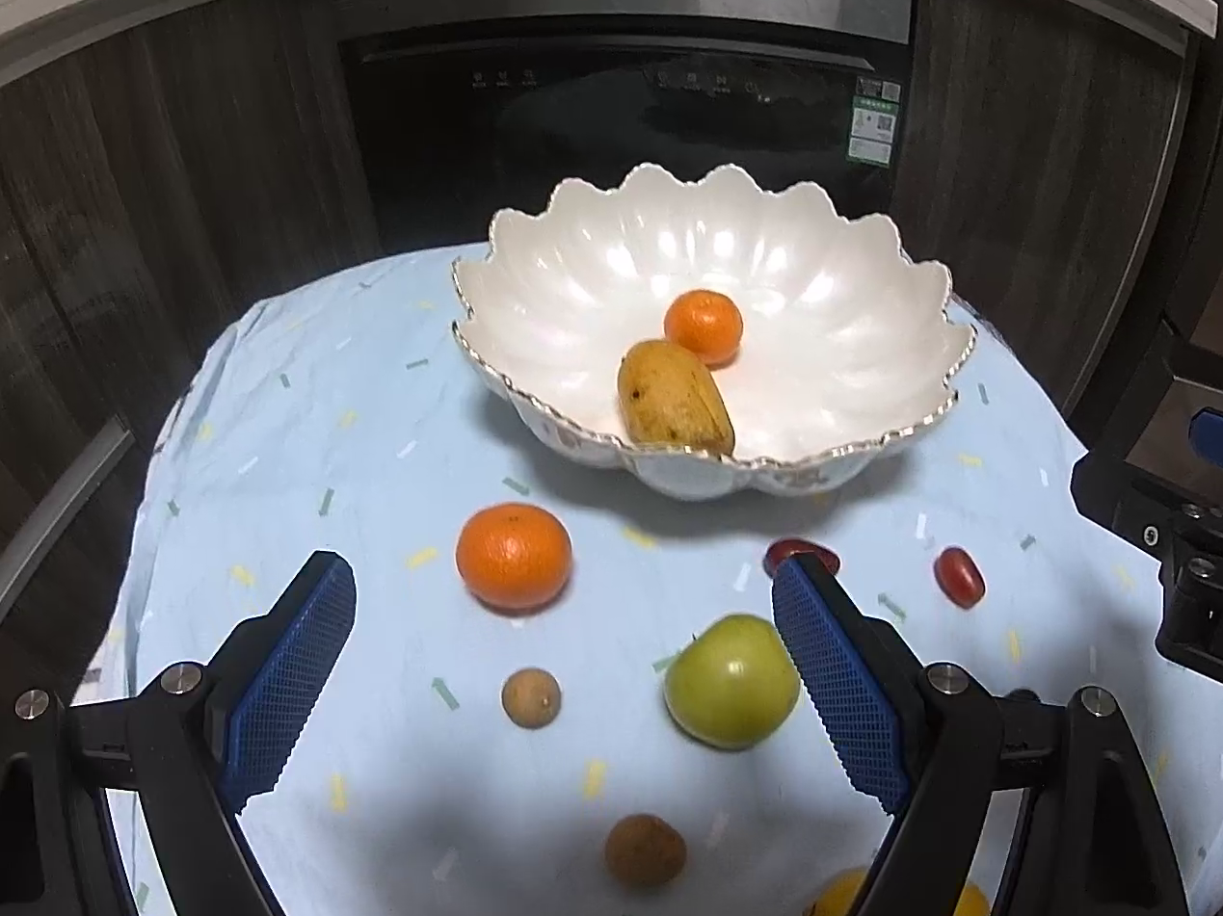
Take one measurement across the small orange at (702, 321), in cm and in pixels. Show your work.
Real span ~ 4.6 cm
Edge pixels: (672, 301), (739, 347)
Span in pixels = sqrt((739 - 672)**2 + (347 - 301)**2) = 81 px
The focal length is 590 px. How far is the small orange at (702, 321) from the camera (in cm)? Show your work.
Distance = focal length * real span / span in pixels = 590 * 4.6 / 81 = 33.5 cm
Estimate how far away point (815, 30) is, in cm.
41.3
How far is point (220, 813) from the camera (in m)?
0.046
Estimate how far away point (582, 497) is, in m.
0.282
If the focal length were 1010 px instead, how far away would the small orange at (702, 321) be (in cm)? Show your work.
Distance = focal length * real span / span in pixels = 1010 * 4.6 / 81 = 57.4 cm
